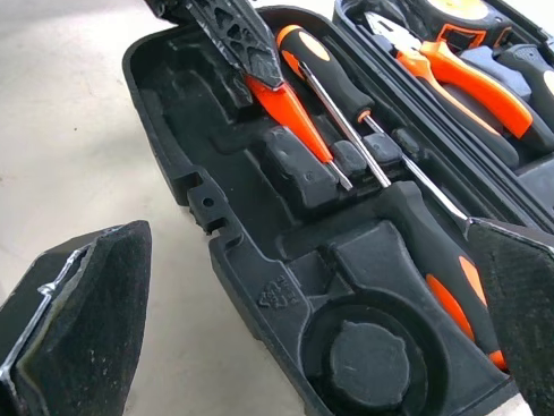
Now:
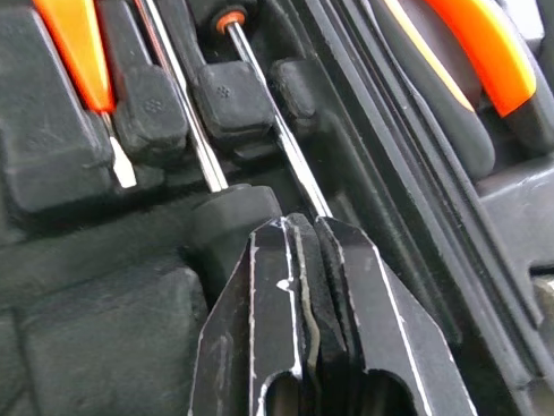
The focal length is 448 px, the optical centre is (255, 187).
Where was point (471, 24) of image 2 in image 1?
[487, 94]
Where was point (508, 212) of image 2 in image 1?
[534, 182]
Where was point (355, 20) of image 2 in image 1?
[428, 104]
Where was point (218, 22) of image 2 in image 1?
[358, 117]
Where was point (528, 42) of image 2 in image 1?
[522, 97]
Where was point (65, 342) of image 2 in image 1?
[348, 251]
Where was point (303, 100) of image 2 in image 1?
[412, 145]
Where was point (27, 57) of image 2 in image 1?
[291, 144]
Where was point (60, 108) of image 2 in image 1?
[311, 163]
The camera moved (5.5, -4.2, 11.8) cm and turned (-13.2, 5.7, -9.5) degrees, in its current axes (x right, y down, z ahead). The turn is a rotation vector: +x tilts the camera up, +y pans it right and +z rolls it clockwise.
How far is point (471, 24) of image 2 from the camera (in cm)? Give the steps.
In image 1: (487, 94)
Lens distortion: small
Without the rotation = (487, 94) rotated by (13.2, -5.7, 9.5) degrees = (467, 25)
Disparity in x = 467 - 471 = -4 px, too small to triangulate
Estimated depth ≈ 14.6 cm
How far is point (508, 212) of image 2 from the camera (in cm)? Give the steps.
In image 1: (534, 182)
Lens distortion: small
Without the rotation = (534, 182) rotated by (13.2, -5.7, 9.5) degrees = (485, 122)
Disparity in y = 122 - 212 = -90 px
Pixels from centre = 122 - 187 = -65 px
Depth = (focal length × move down - pixels from centre × move ahead) / disparity = (448 × (-4.2) - (-65) × 11.8) / (-90) = (-1881.6 - (-767)) / (-90) = -1114.6 / (-90) = 12.4 cm
